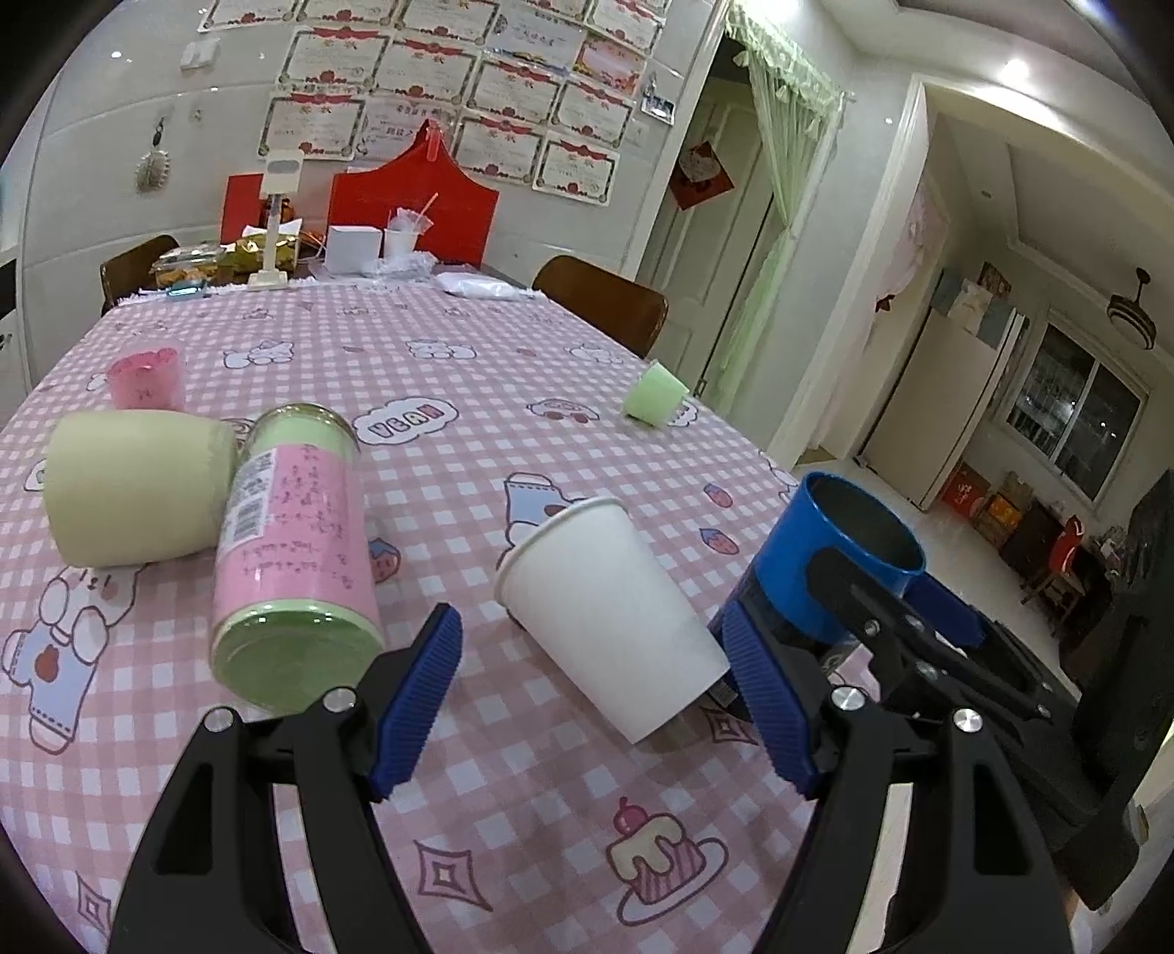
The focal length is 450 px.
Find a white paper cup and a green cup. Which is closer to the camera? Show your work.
White paper cup: pixel (585, 584), depth ≈ 16.4 cm
Green cup: pixel (654, 398), depth ≈ 42.2 cm
Depths: 16.4 < 42.2
Closer: white paper cup
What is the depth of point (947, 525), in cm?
277.6
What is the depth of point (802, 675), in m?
0.080
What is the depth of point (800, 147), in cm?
144.4
